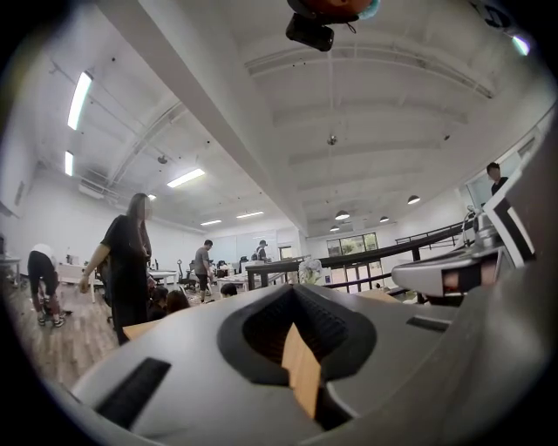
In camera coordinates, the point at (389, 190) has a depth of 4.87 m.
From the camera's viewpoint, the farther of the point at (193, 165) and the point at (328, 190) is the point at (328, 190).
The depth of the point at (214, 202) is 5.19 m.
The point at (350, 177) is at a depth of 4.19 m.
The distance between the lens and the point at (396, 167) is 3.59 m.
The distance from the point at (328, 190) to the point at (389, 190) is 2.94 m.
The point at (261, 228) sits 5.46 m from the camera.
